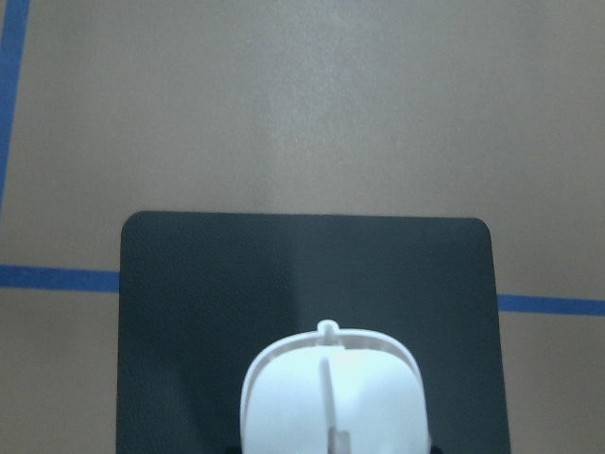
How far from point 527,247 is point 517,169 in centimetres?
4.7

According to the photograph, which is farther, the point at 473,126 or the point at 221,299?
the point at 473,126

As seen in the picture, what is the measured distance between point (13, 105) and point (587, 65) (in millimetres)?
344

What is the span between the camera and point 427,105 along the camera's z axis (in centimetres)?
25.9

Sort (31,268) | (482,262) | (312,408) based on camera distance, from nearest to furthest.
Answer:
(312,408) < (31,268) < (482,262)

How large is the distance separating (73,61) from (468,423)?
27.5 cm

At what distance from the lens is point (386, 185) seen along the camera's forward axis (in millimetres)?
244

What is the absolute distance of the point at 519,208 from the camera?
0.260 metres

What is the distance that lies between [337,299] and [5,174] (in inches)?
6.65

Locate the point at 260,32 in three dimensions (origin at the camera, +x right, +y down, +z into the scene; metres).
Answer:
(-0.024, -0.111, 0.247)

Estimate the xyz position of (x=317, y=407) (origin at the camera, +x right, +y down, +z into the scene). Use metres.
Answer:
(0.004, 0.050, 0.123)

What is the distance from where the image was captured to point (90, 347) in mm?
199

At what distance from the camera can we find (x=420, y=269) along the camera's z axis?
23.8 centimetres

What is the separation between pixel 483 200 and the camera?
0.838 ft

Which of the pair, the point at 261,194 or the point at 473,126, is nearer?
the point at 261,194

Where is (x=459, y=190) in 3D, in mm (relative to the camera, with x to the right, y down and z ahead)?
(91, -22, 253)

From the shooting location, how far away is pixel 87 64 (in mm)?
221

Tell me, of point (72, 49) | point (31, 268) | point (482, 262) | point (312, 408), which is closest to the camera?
point (312, 408)

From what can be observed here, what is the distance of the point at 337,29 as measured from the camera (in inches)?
10.11

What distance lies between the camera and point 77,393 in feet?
0.638

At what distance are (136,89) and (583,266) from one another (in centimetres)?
27.5

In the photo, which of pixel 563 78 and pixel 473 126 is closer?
pixel 473 126

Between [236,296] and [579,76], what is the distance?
0.265 metres
